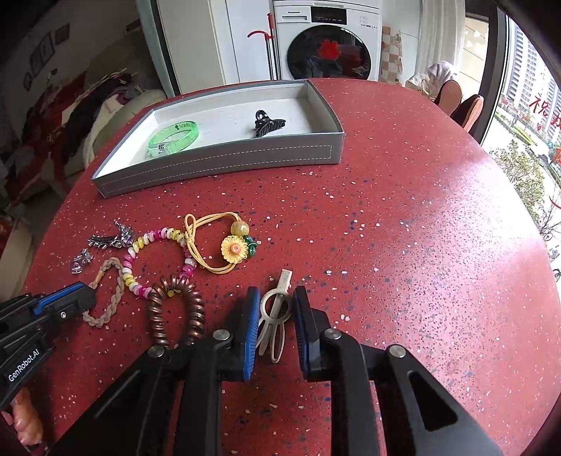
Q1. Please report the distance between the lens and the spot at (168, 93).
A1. Around 878mm.

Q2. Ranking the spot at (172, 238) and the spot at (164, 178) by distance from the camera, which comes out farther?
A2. The spot at (164, 178).

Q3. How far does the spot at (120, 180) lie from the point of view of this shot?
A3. Around 192mm.

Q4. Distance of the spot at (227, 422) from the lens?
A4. Around 89mm.

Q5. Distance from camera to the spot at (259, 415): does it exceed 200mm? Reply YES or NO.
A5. NO.

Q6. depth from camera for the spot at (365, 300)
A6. Around 124mm.

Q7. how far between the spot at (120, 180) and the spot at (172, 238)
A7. Around 118mm.

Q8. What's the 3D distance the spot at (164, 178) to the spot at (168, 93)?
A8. Around 1110mm.

